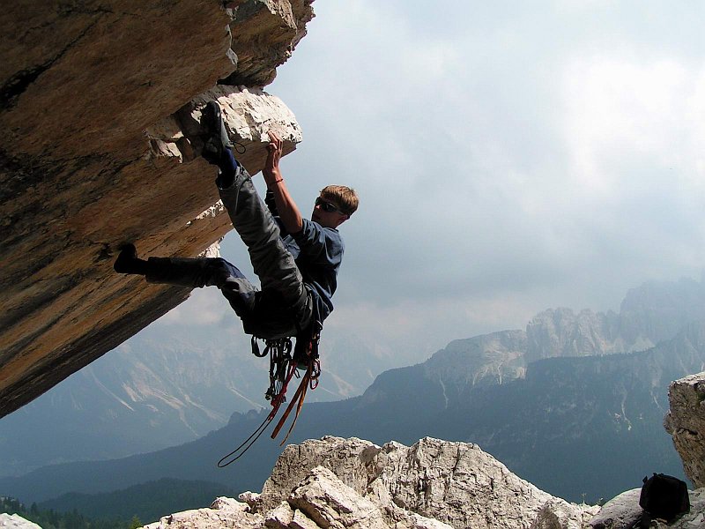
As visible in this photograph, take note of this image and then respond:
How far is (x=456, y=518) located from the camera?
1197cm

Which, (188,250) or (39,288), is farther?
(188,250)

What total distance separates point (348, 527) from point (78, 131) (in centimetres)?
764

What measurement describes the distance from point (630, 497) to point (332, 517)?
588 centimetres

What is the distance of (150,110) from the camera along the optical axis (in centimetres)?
429

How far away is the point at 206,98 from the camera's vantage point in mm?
5047

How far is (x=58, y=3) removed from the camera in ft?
10.0

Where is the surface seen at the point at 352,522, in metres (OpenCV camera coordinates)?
(-0.01, 4.32, 9.27)

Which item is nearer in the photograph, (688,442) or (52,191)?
(52,191)

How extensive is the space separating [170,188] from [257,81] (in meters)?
1.49

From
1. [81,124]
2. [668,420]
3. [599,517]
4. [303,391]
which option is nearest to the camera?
[81,124]

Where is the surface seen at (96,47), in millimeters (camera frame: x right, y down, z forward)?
(-1592, -1351, 3441)

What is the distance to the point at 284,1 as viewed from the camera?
5012 mm

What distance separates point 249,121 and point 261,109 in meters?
0.31

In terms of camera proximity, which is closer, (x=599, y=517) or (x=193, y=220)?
(x=193, y=220)

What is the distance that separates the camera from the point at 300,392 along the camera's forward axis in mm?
6719

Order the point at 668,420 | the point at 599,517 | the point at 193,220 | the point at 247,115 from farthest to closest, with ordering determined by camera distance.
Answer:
1. the point at 668,420
2. the point at 599,517
3. the point at 193,220
4. the point at 247,115

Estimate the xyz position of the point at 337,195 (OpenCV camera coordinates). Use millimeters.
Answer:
(-175, -784, 6273)

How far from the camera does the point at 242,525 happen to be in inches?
406

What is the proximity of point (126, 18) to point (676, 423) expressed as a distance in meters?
13.3

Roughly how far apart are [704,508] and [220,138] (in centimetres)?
1001

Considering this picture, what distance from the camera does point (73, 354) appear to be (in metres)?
10.7

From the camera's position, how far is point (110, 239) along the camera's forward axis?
6.26m
